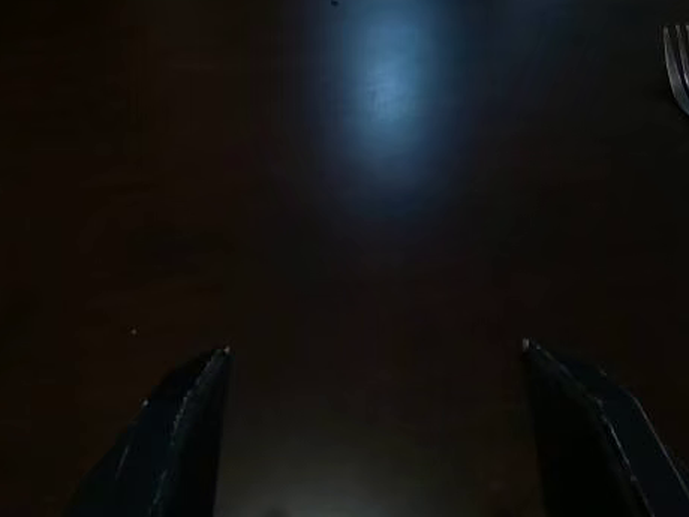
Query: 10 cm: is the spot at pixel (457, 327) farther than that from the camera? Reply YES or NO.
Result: YES
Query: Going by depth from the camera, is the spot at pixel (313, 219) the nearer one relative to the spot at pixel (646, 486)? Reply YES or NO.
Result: NO
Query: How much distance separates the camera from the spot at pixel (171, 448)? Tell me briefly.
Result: Depth: 7.5 cm.
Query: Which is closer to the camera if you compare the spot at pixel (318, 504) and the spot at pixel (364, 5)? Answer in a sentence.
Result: Pretty sure it's the spot at pixel (318, 504).
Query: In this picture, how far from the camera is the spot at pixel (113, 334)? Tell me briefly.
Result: Around 18.9 cm.
